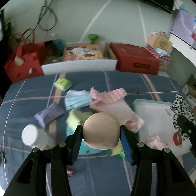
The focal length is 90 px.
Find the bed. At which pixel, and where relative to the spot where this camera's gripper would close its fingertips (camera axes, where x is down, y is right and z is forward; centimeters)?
(25,93), offset (-6.9, -33.9, 20.4)

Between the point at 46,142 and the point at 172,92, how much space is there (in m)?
0.609

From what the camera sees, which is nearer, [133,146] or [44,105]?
[133,146]

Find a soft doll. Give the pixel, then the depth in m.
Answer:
[101, 131], 0.104 m

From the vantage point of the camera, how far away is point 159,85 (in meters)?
0.427

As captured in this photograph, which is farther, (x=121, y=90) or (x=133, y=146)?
(x=121, y=90)

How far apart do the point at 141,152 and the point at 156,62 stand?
0.695 meters

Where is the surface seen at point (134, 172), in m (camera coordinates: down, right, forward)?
(0.215, 0.107, 0.190)

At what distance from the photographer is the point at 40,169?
0.046 m

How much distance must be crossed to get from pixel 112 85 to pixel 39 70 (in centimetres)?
40.6

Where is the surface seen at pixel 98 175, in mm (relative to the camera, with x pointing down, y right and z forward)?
(210, 0, 186)

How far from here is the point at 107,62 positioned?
0.460 meters

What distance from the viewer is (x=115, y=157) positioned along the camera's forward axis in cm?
22.2

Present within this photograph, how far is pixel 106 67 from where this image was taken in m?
0.482

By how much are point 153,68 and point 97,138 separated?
2.213 feet

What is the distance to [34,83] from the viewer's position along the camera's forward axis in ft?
1.227

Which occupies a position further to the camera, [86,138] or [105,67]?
[105,67]

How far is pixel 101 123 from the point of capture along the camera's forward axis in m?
0.106

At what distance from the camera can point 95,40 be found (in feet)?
2.049
